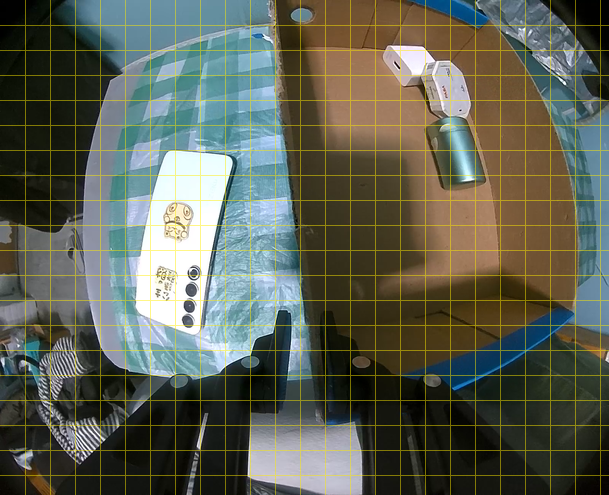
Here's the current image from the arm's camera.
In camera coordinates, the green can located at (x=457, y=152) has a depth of 15.2 centimeters.
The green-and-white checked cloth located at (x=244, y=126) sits 18.2 centimeters from the camera.
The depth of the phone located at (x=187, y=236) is 18.1 centimeters.
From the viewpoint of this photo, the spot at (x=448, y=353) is 11.2 centimeters away.
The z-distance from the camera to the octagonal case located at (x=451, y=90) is 15.1 centimeters.
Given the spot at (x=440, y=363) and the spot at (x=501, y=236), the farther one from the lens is the spot at (x=501, y=236).
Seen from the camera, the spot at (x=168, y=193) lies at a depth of 17.9 centimeters.
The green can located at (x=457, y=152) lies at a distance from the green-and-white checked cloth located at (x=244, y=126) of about 18.8 centimeters.
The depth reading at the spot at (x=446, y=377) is 8.7 centimeters.
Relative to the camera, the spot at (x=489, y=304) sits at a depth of 17.2 centimeters.
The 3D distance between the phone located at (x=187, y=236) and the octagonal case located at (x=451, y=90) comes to 28.8 centimeters.
